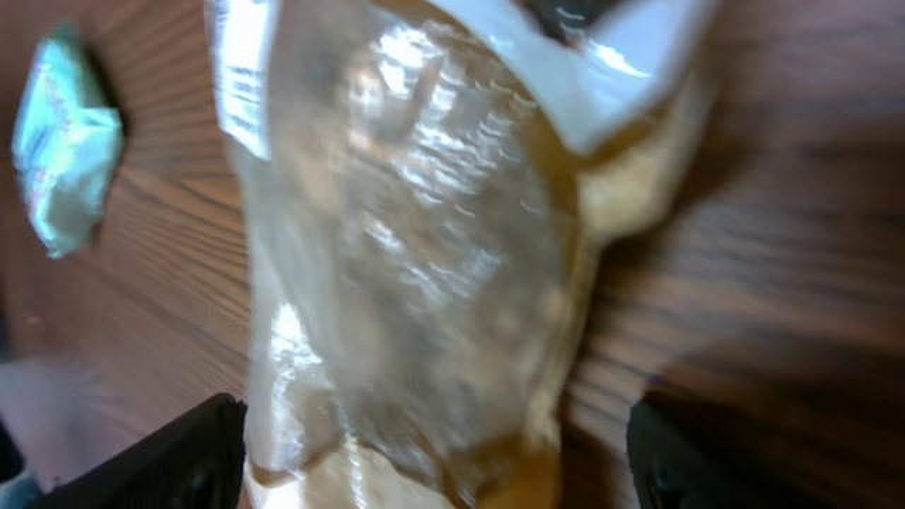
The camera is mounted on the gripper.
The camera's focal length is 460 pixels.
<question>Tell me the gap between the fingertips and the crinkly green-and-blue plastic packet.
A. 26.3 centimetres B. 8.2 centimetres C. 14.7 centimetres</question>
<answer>A</answer>
